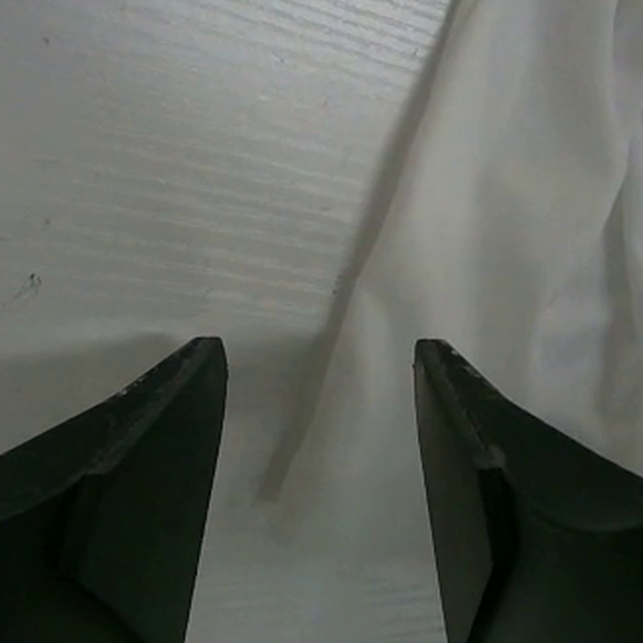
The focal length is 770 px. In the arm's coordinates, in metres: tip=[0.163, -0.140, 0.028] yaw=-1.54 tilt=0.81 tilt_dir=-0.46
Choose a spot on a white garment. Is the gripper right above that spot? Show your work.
White garment: at (624, 215)
Spot straight below the gripper: (275, 330)
Error right in the picture: about 0.098 m
Error up in the picture: about 0.020 m
Picture right, in the arm's axes = (cos(yaw), sin(yaw)) = (cos(-1.54), sin(-1.54)) = (0.031, -1.000)
Picture up, in the arm's axes = (-sin(yaw), cos(yaw)) = (1.000, 0.031)
Move = error right * picture right + error up * picture up = 0.098 * (0.031, -1.000) + 0.020 * (1.000, 0.031) = (0.023, -0.097) m
New position = tip + move = (0.163, -0.140) + (0.023, -0.097) = (0.186, -0.237) m
Length of the move = sqrt(0.023^2 + (-0.097)^2) = 0.100 m
Lined up (within 0.02 m)? 0.100 >= 0.02, so no
